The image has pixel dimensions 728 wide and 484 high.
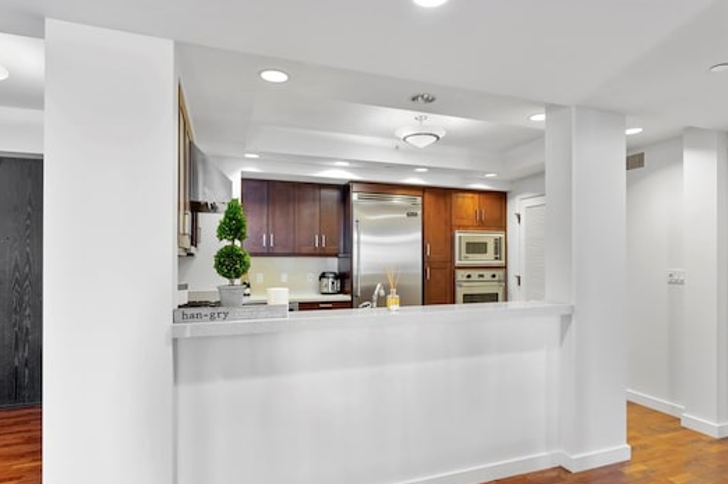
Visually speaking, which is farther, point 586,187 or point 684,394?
point 684,394

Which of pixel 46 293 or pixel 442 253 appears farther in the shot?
pixel 442 253

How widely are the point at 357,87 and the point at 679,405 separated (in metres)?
3.57

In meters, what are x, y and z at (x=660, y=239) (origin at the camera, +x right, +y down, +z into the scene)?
(2.59, -0.02, 3.83)

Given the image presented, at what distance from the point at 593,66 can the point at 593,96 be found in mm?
466

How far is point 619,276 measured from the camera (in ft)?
9.37

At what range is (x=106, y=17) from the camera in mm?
1864

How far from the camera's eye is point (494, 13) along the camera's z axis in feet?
5.80

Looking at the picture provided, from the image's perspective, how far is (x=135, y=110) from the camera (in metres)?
1.97

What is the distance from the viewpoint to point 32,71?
303 centimetres

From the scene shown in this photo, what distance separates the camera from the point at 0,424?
3.66 meters

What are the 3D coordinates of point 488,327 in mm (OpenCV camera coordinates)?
(739, 503, 2620)

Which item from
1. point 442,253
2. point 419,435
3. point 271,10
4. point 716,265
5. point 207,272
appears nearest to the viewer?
point 271,10

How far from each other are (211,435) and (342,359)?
2.30ft

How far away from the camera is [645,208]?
3989 mm

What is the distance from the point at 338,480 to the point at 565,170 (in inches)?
88.3

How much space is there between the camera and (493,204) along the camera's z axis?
5687 mm

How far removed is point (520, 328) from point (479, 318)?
1.16 ft

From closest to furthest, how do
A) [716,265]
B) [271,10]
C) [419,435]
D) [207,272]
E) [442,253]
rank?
[271,10], [419,435], [716,265], [207,272], [442,253]

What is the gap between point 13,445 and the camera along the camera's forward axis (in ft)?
10.6

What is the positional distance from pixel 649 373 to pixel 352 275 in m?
2.99

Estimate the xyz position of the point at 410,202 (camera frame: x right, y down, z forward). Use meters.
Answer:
(0.55, -0.45, 5.26)
